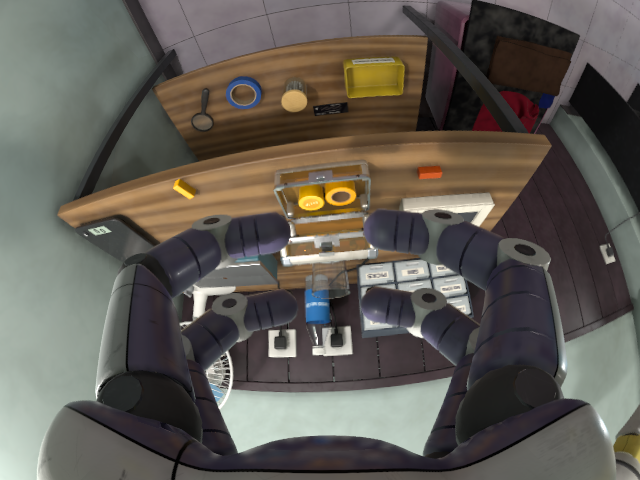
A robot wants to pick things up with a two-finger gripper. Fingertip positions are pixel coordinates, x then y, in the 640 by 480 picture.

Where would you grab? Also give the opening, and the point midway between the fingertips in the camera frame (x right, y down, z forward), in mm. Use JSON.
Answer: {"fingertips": [[411, 169], [445, 171]], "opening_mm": 54, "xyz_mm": [152, -97, 347]}

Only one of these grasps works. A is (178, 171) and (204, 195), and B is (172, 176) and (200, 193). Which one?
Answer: B

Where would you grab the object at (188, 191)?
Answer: [[171, 174], [197, 197]]

